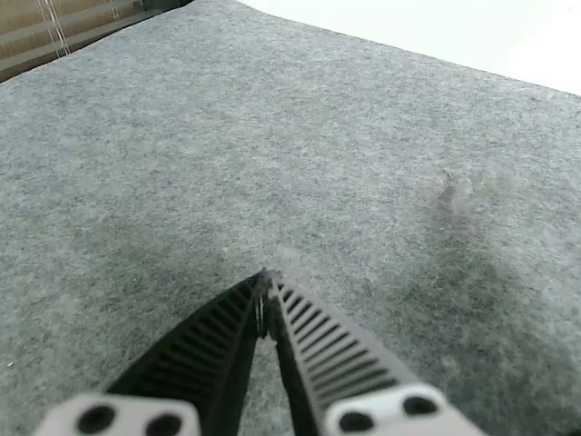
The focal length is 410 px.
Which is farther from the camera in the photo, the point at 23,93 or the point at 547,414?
the point at 23,93

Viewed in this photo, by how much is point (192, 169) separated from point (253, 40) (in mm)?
226

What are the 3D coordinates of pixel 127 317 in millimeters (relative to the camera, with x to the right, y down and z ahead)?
(-88, 53, 220)

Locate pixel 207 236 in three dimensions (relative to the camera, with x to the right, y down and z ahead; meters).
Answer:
(-0.053, 0.011, 0.259)

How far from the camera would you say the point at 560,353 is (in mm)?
205

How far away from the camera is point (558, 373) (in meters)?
0.198

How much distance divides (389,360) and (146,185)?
0.241 metres

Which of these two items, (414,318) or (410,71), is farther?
(410,71)

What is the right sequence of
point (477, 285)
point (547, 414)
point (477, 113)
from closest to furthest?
point (547, 414), point (477, 285), point (477, 113)

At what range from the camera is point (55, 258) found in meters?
0.247

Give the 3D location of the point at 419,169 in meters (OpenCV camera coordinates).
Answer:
(0.096, -0.036, 0.304)

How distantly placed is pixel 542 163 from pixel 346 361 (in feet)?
0.954

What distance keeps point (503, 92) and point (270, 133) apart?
0.220m

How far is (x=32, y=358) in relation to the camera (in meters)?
0.205

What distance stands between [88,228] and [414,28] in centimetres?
36.4

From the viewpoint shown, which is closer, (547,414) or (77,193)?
(547,414)

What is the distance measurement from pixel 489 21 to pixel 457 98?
0.084 meters

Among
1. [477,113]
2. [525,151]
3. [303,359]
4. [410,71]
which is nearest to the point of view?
[303,359]

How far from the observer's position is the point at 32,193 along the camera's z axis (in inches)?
11.21

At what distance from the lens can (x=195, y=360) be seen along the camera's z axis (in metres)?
0.091

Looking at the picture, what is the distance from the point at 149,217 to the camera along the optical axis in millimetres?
270

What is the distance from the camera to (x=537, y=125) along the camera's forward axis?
34.2 cm

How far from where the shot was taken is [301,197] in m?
0.284
